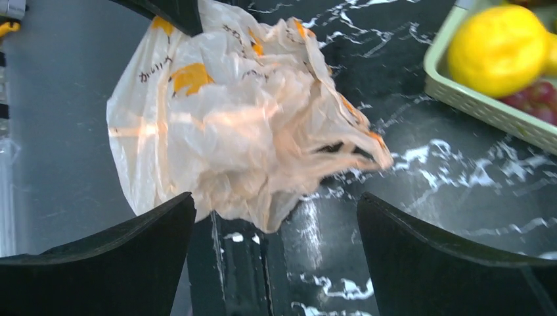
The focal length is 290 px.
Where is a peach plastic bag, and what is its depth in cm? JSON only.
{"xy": [226, 108], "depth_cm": 23.0}
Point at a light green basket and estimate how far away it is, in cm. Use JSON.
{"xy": [476, 105], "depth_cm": 26.9}
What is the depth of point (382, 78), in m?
0.347
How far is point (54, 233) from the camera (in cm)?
51.1
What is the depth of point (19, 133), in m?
0.551
